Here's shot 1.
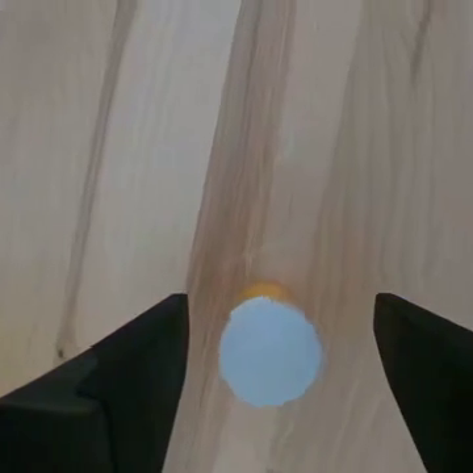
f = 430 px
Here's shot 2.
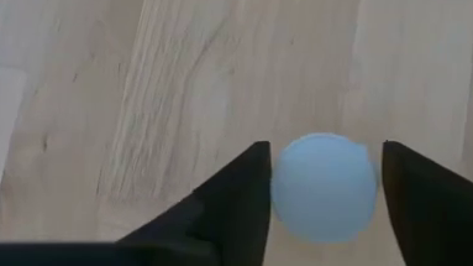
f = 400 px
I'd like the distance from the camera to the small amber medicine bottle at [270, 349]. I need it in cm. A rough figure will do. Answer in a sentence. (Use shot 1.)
The distance between the camera and the small amber medicine bottle at [270, 349] comes out to 11 centimeters.
